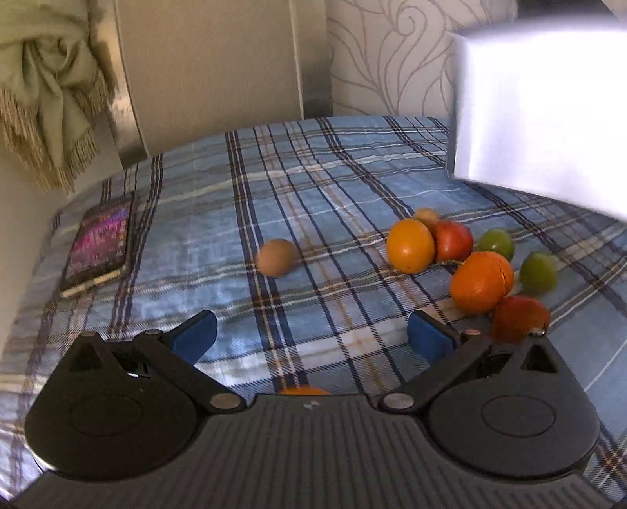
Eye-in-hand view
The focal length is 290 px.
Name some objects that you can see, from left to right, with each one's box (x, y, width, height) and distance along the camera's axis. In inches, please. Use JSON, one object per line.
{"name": "smartphone", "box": [59, 193, 76, 105], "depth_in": 8.4}
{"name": "brown egg", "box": [256, 238, 42, 40], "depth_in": 7.2}
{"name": "orange fruit", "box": [386, 218, 49, 56], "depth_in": 6.8}
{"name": "red fruit", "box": [435, 221, 39, 42], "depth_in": 6.7}
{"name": "orange fruit", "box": [450, 251, 64, 63], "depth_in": 5.4}
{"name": "green lime", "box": [477, 229, 38, 32], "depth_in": 6.7}
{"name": "red fruit", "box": [489, 295, 62, 48], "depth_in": 4.7}
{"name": "green lime", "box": [520, 251, 38, 44], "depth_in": 5.9}

